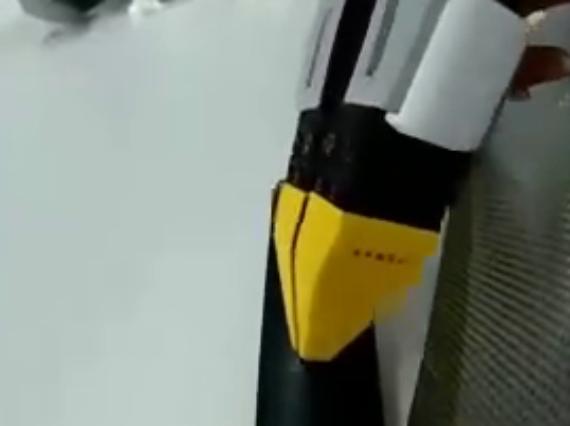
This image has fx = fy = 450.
From where this photo was taken, how far away is the spot at pixel [115, 147]? Answer: 0.263 m
What distance is there between the spot at pixel [98, 60] and the spot at pixel [115, 147]? Answer: 0.177 m
distance from the spot at pixel [179, 37] to the spot at pixel [136, 263]? Answer: 0.287 m
How far away from the viewer does the spot at pixel [179, 37] sit? Answer: 0.401 m
